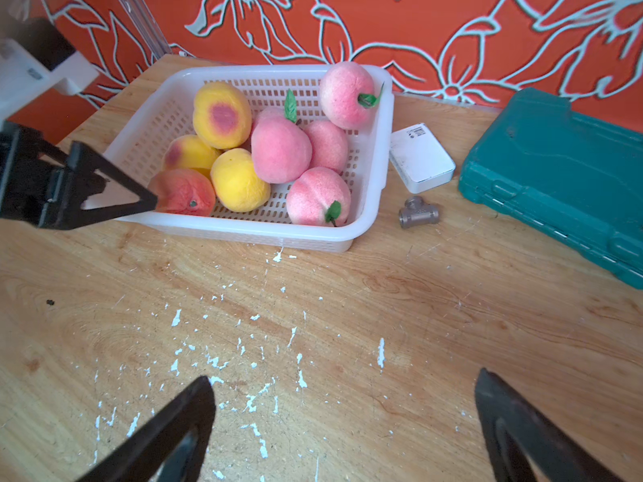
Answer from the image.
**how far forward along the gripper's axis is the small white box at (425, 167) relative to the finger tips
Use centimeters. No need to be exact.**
It's 33 centimeters.

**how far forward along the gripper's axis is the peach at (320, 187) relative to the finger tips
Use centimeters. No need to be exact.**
It's 24 centimeters.

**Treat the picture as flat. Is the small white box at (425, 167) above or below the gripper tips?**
In the picture, the small white box at (425, 167) is above the gripper tips.

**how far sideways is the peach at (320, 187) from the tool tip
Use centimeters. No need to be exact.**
For the peach at (320, 187): 3 centimeters to the left.

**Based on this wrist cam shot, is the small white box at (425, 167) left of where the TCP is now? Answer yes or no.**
No

